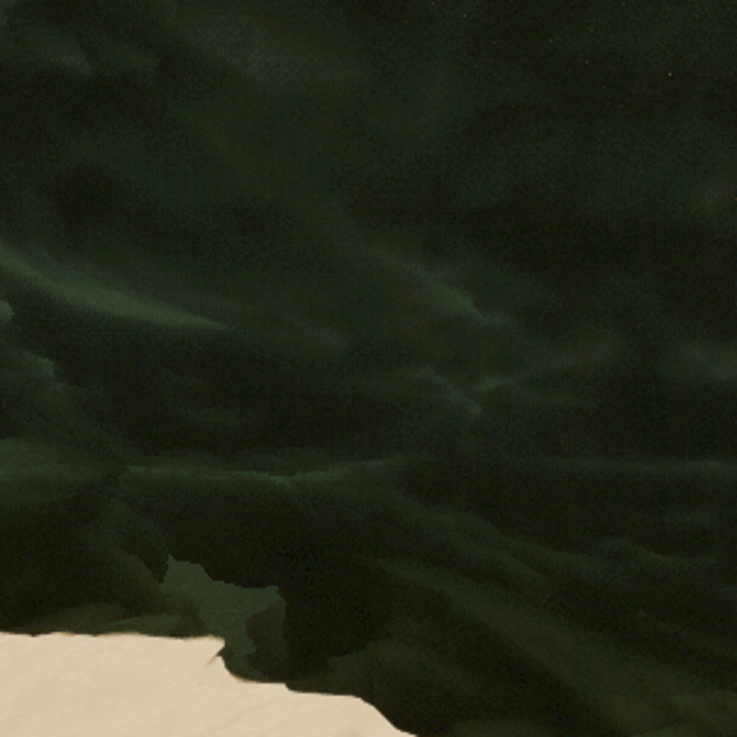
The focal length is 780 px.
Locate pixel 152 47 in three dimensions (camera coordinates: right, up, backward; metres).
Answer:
(-1.74, 2.58, -6.23)

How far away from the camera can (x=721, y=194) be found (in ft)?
22.9

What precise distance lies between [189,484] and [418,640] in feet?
18.0

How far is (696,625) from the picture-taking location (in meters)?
12.4

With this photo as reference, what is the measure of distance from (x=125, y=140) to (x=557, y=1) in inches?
151

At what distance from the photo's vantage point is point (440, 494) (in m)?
12.1

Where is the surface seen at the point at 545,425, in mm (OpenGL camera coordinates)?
(2221, -723, -9899)

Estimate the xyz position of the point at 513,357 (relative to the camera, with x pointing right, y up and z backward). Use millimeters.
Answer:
(1701, 129, -9236)

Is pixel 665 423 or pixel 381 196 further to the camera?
pixel 665 423

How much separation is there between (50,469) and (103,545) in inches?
49.0

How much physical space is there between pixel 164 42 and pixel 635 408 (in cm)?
602

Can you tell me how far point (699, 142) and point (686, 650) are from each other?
9773mm

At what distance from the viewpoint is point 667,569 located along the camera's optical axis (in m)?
11.8

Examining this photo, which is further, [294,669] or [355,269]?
[294,669]

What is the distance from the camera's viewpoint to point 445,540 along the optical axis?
49.8ft

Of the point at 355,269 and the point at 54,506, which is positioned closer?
the point at 355,269

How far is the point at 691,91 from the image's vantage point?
6181 millimetres

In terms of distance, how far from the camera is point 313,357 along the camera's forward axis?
34.7ft

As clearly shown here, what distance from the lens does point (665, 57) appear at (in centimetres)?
603

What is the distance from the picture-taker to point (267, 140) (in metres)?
6.97

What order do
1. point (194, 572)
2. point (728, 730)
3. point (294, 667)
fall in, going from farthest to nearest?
point (194, 572) > point (294, 667) > point (728, 730)

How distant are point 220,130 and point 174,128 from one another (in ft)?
1.33

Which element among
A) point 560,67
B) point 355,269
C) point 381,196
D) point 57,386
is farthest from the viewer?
point 57,386
